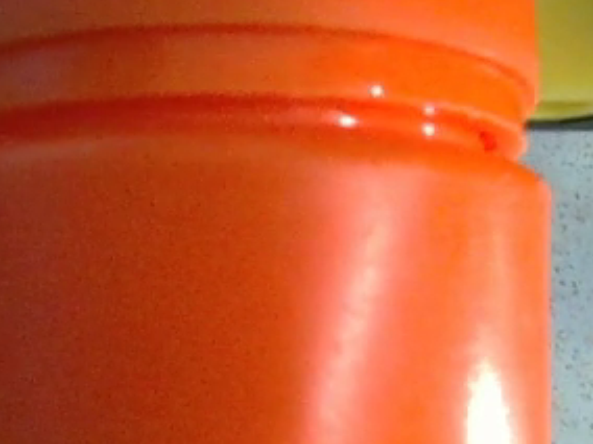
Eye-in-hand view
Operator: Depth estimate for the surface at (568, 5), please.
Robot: 4.7 inches from the camera.
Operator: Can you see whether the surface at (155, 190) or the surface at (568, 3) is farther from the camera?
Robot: Probably the surface at (568, 3).
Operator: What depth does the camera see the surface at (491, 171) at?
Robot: It's 2.5 inches away.
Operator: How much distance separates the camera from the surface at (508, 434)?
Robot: Looks like 2.4 inches.
